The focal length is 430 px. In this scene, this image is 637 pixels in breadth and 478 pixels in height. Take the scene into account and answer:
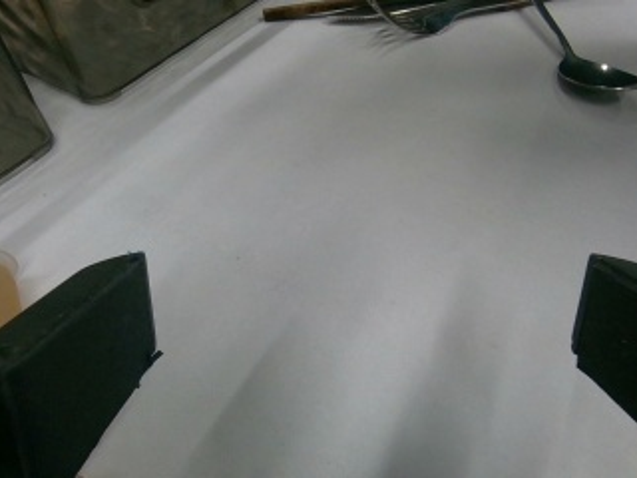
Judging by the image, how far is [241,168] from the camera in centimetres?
17.6

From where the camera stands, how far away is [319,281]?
146 mm

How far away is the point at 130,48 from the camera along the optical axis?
194 mm

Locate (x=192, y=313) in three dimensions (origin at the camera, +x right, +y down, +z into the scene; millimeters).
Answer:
(-40, 23, 136)

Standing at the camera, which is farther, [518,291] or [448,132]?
[448,132]

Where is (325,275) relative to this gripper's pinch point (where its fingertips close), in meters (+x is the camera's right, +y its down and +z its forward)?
(-0.009, 0.005, 0.034)

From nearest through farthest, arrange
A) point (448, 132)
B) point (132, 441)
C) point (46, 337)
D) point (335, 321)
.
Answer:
point (46, 337)
point (132, 441)
point (335, 321)
point (448, 132)

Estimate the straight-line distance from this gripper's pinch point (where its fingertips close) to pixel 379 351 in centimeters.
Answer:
3.4

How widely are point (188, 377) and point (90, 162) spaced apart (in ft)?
0.33

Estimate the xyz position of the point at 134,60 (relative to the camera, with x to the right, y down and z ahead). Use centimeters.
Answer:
(-8.5, -8.2, 19.9)

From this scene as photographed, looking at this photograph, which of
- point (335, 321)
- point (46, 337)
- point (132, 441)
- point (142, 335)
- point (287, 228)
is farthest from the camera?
point (287, 228)

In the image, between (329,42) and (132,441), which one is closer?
(132,441)

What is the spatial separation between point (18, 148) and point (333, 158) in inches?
4.81

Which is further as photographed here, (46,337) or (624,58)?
(624,58)

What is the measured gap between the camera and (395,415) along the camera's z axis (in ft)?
0.40

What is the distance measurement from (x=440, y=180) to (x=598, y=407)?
0.10 m

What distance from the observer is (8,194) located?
161 millimetres

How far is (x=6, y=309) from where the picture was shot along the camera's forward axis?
0.12 metres

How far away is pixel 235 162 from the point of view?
17.8 centimetres

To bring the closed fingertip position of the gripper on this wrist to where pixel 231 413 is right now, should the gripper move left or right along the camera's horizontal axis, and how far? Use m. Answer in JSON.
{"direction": "left", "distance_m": 0.035}

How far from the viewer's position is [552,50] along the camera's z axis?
0.819ft

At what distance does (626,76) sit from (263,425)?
23.2cm

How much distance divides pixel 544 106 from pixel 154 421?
0.22 m

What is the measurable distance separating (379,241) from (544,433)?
0.08m

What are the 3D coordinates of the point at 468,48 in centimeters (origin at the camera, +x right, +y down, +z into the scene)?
(8.6, -10.9, 24.5)

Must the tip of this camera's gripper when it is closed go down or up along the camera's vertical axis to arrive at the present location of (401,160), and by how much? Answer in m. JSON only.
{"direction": "up", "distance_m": 0.041}

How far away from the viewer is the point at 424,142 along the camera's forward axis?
0.19 m
